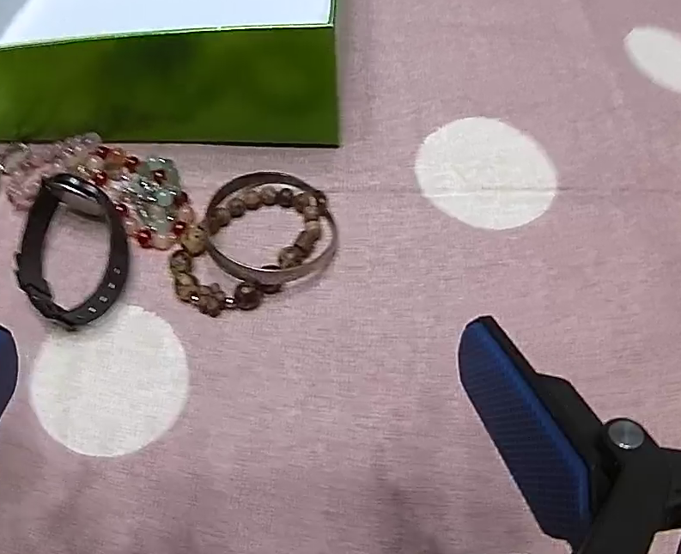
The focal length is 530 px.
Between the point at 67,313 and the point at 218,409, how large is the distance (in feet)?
0.247

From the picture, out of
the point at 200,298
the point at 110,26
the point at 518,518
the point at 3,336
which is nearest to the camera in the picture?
the point at 3,336

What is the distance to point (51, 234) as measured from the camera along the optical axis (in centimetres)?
23.7

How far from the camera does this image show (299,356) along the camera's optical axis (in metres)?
0.211

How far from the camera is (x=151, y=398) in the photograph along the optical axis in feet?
0.660

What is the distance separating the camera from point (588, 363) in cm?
20.5

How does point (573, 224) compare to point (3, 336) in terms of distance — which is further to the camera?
point (573, 224)

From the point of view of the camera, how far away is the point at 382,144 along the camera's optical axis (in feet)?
0.857

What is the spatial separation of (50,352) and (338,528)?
14.3 centimetres

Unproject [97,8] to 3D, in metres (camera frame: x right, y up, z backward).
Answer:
(-0.178, 0.197, -0.326)

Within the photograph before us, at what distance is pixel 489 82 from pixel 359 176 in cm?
10.4

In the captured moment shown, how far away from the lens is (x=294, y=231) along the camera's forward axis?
0.239 metres

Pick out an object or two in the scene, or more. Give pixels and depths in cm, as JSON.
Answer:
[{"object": "black strap watch", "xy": [75, 249], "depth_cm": 23.3}]

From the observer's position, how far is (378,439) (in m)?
0.195

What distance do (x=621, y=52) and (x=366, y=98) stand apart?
0.604 ft

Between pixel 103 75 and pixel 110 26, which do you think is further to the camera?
pixel 110 26

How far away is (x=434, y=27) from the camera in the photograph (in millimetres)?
306

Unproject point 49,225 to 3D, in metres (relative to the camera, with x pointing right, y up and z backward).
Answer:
(-0.143, 0.022, -0.232)
